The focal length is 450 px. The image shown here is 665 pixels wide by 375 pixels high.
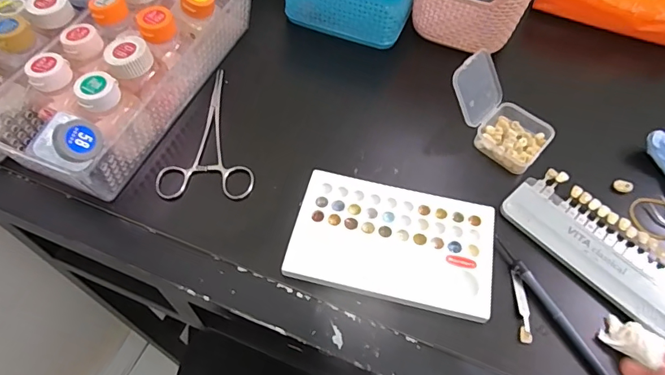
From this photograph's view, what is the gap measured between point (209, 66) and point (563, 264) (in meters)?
0.358

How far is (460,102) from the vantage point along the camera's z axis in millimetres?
392

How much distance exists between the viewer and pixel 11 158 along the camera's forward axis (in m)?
0.385

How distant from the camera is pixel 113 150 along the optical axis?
1.116 ft

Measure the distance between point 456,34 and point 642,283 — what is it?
278 mm

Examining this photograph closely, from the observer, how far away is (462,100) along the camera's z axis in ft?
1.291

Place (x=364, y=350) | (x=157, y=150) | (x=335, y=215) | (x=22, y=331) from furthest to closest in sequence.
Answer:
(x=22, y=331) > (x=157, y=150) > (x=335, y=215) > (x=364, y=350)

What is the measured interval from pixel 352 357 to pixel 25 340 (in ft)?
2.157

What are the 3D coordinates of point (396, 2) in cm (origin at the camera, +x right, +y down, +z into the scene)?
(6.3, -18.0, 43.8)

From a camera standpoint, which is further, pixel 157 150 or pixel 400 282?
pixel 157 150

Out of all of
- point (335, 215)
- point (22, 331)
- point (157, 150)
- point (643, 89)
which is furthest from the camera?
point (22, 331)

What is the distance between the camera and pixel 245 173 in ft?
1.276

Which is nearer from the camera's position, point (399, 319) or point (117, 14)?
point (399, 319)

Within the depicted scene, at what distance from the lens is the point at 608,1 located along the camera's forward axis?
1.550 ft

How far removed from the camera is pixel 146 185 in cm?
38.3

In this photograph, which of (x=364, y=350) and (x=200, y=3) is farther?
(x=200, y=3)

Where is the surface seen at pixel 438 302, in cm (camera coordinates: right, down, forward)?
(7.8, 8.4, 33.1)

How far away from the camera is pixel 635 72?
52.1 cm

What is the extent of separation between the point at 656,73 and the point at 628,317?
326 mm

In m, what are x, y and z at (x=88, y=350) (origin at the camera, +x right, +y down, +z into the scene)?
(-0.479, 0.321, 0.884)

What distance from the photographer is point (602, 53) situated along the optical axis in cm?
53.1

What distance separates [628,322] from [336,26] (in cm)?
37.0

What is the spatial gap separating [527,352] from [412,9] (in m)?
0.350
